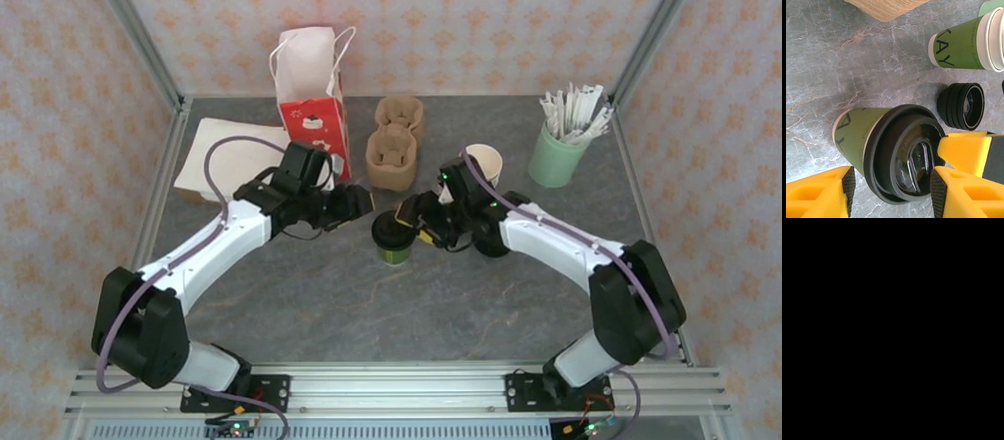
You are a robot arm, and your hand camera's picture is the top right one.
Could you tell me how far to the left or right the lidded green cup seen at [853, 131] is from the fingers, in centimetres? left: 4
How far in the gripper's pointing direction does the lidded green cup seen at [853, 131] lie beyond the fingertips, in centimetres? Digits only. 8
